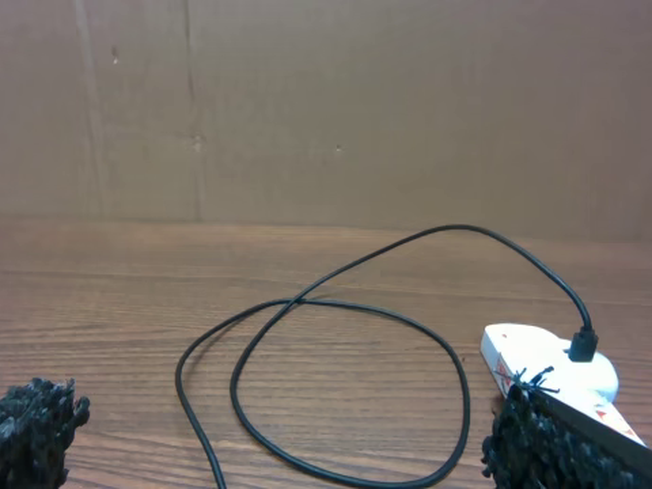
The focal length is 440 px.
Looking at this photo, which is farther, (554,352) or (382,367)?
(382,367)

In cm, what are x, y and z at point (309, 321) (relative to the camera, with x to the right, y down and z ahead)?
(-1.7, 7.5, 43.5)

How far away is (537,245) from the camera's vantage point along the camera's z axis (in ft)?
2.051

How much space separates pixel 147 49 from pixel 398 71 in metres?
0.319

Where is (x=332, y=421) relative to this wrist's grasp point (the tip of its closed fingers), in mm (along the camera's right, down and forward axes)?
(12, 95, 229)

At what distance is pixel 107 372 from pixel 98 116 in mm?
381

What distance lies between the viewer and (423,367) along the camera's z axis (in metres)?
0.385

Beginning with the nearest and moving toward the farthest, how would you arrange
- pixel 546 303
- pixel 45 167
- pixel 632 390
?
pixel 632 390 → pixel 546 303 → pixel 45 167

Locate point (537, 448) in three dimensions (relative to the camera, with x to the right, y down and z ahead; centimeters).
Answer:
(3.9, 3.8, 8.6)

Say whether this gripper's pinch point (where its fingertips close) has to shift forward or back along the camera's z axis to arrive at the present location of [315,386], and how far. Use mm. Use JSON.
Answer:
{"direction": "forward", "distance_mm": 260}

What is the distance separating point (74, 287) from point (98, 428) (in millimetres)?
214

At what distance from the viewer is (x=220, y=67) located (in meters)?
0.551

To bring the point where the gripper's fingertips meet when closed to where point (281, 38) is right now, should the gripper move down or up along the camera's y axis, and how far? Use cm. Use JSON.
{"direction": "up", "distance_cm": 28.9}

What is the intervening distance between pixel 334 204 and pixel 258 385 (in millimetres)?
333

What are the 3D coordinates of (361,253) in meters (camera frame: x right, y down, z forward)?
(0.045, 0.011, 0.572)

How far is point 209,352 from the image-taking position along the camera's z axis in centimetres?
38.3

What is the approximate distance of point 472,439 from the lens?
32.0 centimetres

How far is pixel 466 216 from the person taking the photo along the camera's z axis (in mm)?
639

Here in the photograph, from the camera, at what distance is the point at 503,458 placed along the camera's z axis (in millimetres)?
100

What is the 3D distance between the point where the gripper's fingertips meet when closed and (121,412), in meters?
0.279

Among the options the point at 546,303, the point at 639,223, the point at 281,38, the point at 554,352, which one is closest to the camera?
the point at 554,352

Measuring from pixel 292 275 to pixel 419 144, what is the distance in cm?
24.8

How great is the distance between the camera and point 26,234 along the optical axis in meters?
0.574

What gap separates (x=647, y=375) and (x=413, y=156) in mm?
346

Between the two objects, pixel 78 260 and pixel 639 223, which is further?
pixel 639 223

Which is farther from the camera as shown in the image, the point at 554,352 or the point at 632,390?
the point at 632,390

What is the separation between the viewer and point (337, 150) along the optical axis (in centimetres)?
59.7
